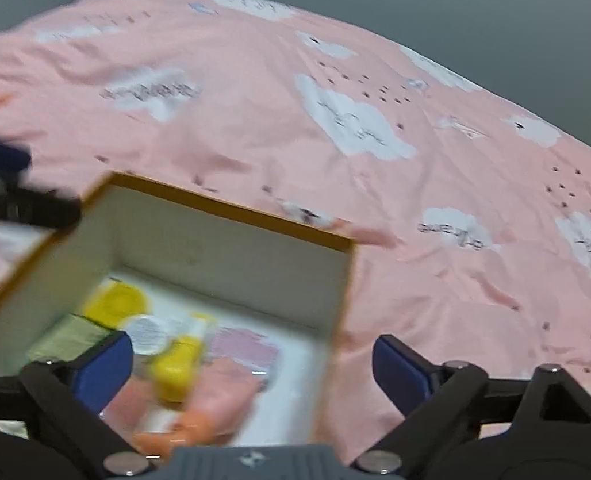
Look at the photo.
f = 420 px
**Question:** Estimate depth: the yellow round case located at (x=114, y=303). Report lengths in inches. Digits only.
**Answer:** 13.4

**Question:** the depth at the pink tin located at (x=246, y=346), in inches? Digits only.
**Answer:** 13.6

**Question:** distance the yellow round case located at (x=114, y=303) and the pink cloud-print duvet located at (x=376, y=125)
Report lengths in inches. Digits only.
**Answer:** 22.1

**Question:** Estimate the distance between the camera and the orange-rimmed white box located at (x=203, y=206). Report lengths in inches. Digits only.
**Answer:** 12.9

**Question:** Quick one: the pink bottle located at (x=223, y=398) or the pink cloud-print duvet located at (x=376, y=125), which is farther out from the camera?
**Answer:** pink cloud-print duvet

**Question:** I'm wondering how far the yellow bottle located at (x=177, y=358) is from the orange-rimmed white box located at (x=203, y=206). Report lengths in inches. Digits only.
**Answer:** 4.7

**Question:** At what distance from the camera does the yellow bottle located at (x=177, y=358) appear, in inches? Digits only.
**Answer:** 12.0

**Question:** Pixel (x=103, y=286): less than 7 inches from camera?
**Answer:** No

